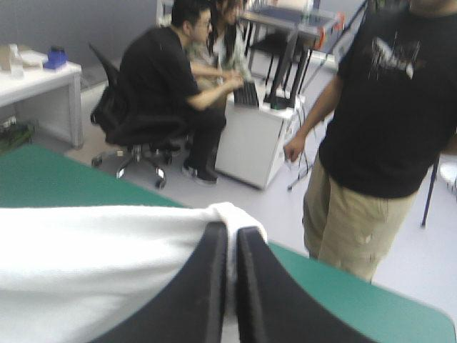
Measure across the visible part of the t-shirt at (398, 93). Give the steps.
Physical size ≈ 47.2 cm
Edge pixels: (374, 196), (417, 16)
Size in the image = √((417 − 374)² + (196 − 16)²) = 185 px
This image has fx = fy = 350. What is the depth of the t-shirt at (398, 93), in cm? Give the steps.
Depth = focal length × physical size / size in the image = 350 × 47.2 / 185 = 89.3 cm
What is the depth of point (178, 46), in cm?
181.5
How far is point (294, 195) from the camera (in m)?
2.45
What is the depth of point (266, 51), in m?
2.71
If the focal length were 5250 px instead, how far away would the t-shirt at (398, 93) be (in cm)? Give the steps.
Depth = focal length × physical size / size in the image = 5250 × 47.2 / 185 = 1339.5 cm
